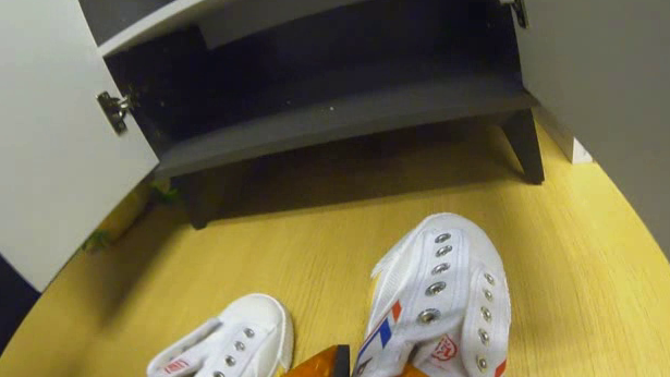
Compared with the wooden floor at x=629, y=338, is the white shoe at x=443, y=311 farther from the camera?
=> no
Compared with the surface at x=78, y=215, is the surface at x=123, y=11 farther from the camera?
=> yes
Compared with the surface at x=178, y=43, is the dark bottom shelf at x=346, y=114 farther from the camera?
=> no
Compared with the surface at x=544, y=213, is the surface at x=166, y=284 farther from the camera?
=> yes
Along the viewing direction, how far away is the surface at x=81, y=313 in centimetres?
=> 39.3
